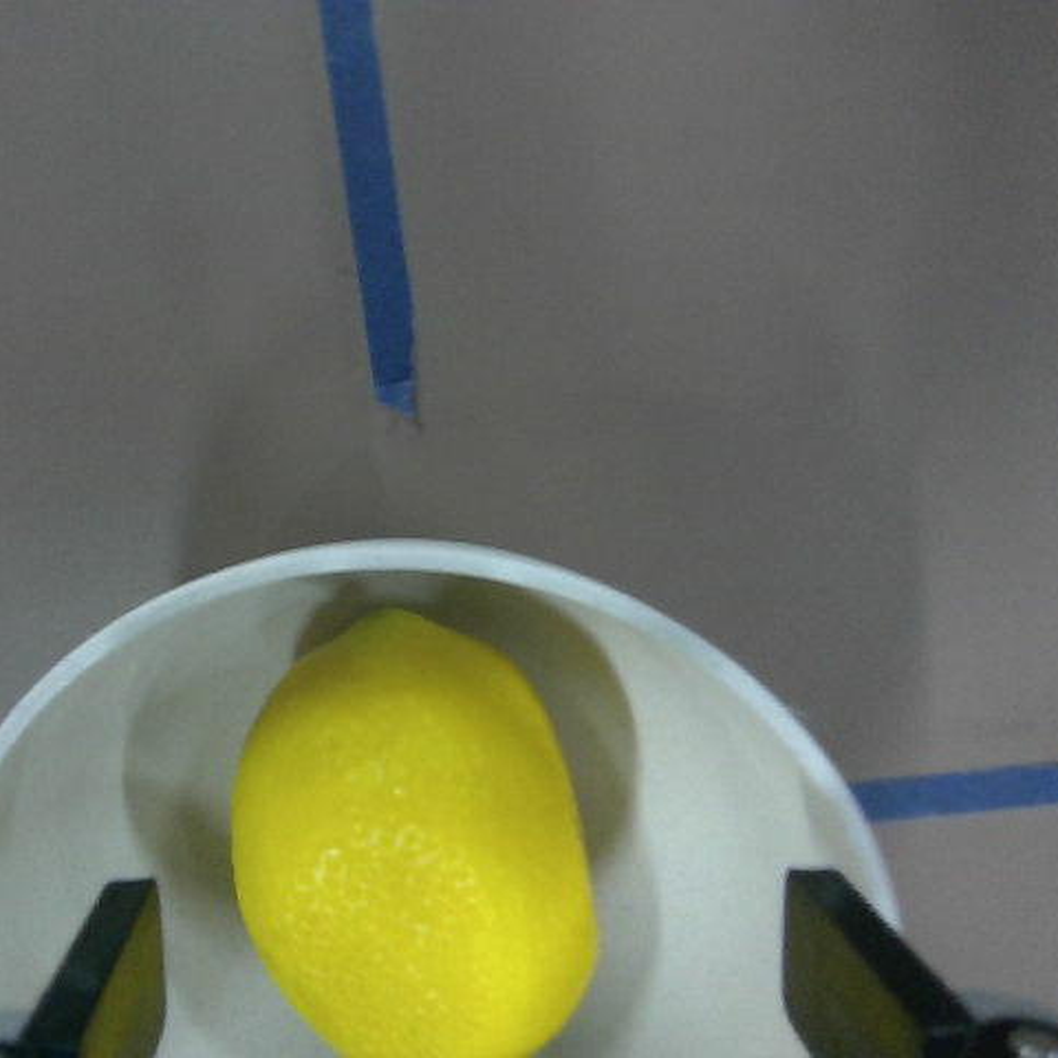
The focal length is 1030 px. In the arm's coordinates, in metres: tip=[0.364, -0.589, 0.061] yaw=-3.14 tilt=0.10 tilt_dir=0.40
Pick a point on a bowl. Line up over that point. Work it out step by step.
Bowl: pixel (706, 792)
Spot straight below the gripper: (466, 890)
Offset right in the image ≈ 0.046 m
Offset up in the image ≈ -0.002 m
Image right, in the arm's axes = (cos(yaw), sin(yaw)) = (cos(-3.14), sin(-3.14)) = (-1.000, -0.002)
Image up, in the arm's axes = (-sin(yaw), cos(yaw)) = (0.002, -1.000)
Move = offset right · image right + offset up · image up = 0.046 · (-1.000, -0.002) + (-0.002) · (0.002, -1.000) = (-0.046, 0.002) m
Goal = tip + move = (0.364, -0.589) + (-0.046, 0.002) = (0.318, -0.587) m
Length of the move = √((-0.046)² + 0.002²) = 0.046 m
Lined up before moving (within 0.02 m)? 0.046 ≥ 0.02, so no
